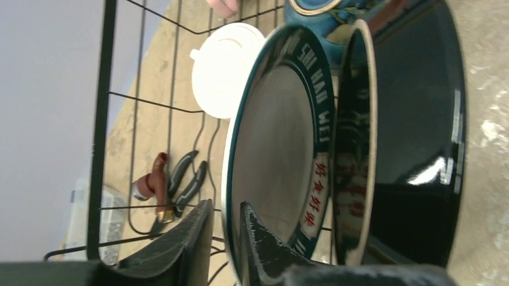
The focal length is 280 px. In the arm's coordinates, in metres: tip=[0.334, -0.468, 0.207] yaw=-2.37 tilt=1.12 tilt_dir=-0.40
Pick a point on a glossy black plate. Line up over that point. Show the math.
Glossy black plate: at (411, 131)
Spot straight below the gripper: (290, 204)
Error right in the image ≈ 0.085 m
Error up in the image ≈ 0.029 m
Image right, in the arm's axes = (cos(yaw), sin(yaw)) = (cos(-2.37), sin(-2.37)) = (-0.717, -0.697)
Image up, in the arm's axes = (-sin(yaw), cos(yaw)) = (0.697, -0.717)
Move = error right × image right + error up × image up = 0.085 × (-0.717, -0.697) + 0.029 × (0.697, -0.717) = (-0.041, -0.080) m
New position = tip + move = (0.334, -0.468) + (-0.041, -0.080) = (0.293, -0.548) m
Length of the move = √((-0.041)² + (-0.080)²) = 0.090 m
Lined up before the move (within 0.02 m)? 0.090 ≥ 0.02, so no
